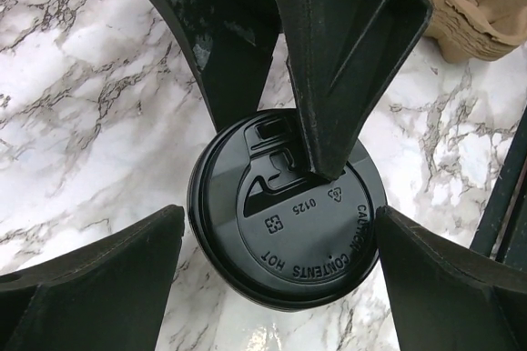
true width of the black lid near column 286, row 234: 8.2 centimetres
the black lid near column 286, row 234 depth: 14.6 centimetres
